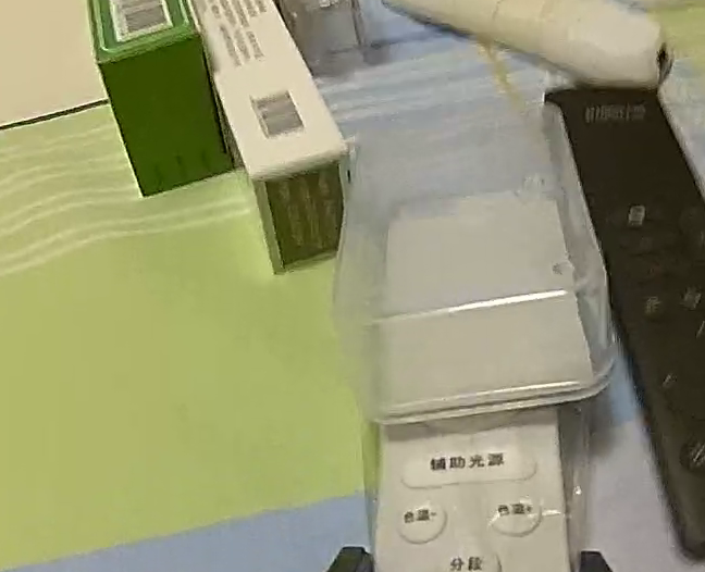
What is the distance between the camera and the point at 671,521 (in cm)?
17.4

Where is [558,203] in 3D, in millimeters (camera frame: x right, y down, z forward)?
(50, -21, 194)

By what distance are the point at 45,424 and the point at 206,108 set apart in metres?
0.10

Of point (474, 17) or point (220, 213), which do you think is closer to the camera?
point (220, 213)

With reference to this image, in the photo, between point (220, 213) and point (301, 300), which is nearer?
point (301, 300)

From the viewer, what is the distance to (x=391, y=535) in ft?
0.50

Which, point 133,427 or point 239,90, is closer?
point 133,427

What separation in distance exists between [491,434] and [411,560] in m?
0.03

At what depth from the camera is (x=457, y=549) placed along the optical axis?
0.15 m

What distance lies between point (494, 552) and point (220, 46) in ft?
0.54

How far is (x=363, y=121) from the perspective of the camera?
10.52 inches

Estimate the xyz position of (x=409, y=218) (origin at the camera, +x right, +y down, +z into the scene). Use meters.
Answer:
(0.014, -0.017, 0.203)

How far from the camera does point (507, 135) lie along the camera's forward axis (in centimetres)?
22.0

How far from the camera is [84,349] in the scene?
0.710 ft

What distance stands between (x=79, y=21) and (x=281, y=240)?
0.568ft

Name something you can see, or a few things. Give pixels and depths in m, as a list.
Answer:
- checked tablecloth (5, 385): 0.211 m
- bagged white plastic remote control (468, 547): 0.146 m

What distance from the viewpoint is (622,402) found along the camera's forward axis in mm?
195

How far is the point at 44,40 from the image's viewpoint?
313 mm
